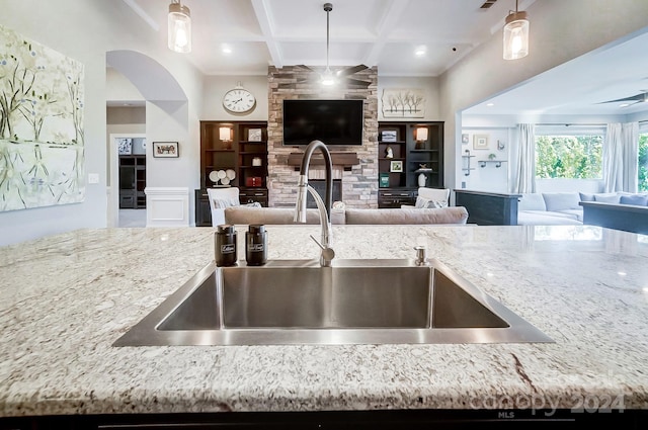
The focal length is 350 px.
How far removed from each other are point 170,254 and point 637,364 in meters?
1.24

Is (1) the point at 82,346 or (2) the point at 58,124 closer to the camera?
(1) the point at 82,346

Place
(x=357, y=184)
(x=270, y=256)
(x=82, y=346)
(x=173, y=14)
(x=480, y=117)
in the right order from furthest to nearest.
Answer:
1. (x=480, y=117)
2. (x=357, y=184)
3. (x=173, y=14)
4. (x=270, y=256)
5. (x=82, y=346)

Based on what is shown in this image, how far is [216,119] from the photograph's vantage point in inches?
259

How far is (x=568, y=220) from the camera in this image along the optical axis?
19.5 ft

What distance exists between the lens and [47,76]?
2521mm

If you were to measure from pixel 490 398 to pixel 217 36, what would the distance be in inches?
209

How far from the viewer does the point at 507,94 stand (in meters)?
6.02

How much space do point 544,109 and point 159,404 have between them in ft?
29.5

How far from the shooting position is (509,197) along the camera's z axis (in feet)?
15.1

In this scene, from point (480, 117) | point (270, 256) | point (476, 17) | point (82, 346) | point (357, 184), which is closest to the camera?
point (82, 346)

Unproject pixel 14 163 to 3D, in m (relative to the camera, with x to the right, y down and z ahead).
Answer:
(-2.04, -0.34, 2.30)

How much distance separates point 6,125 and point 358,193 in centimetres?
490

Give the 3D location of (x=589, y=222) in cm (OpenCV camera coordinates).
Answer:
(313, 8, 410)

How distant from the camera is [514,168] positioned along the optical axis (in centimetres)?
795

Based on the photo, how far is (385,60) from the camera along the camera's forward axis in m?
5.86

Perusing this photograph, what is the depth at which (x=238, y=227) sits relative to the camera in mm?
2172

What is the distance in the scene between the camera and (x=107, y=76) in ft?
22.0

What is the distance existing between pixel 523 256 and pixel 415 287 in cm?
45

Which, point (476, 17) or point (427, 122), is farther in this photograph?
point (427, 122)

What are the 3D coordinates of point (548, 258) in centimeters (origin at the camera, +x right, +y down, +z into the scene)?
(75, 14, 116)

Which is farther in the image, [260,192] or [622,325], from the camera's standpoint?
[260,192]

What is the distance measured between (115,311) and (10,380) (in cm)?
25
